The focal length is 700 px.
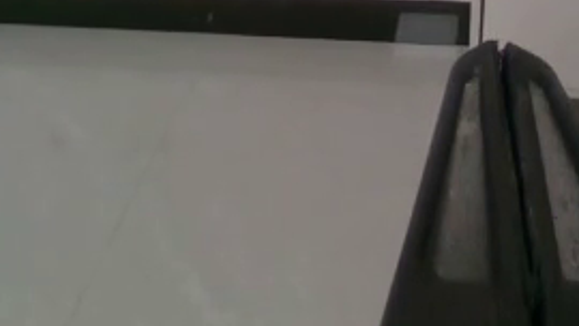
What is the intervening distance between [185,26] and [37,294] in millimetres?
440

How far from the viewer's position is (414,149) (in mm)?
851

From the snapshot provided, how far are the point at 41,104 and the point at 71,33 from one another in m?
0.152

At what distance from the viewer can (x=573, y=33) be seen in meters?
0.626

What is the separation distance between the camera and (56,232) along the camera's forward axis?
0.851 meters

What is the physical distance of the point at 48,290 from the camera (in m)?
0.797

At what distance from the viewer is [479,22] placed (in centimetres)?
63.9

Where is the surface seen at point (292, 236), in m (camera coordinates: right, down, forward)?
(0.008, 0.080, 0.794)

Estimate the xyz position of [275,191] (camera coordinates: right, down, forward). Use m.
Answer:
(-0.012, 0.033, 0.842)

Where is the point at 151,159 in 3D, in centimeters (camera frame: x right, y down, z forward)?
(-16.1, -0.6, 90.7)

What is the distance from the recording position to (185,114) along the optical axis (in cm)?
95.3

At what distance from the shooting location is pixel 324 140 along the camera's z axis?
0.887 meters

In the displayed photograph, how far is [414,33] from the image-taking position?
98.0cm

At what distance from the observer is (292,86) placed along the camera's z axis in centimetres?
96.0

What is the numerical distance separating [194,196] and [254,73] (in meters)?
0.218

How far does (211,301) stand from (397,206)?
0.725 ft

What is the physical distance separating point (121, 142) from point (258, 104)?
0.568ft

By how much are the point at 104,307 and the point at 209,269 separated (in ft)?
0.347
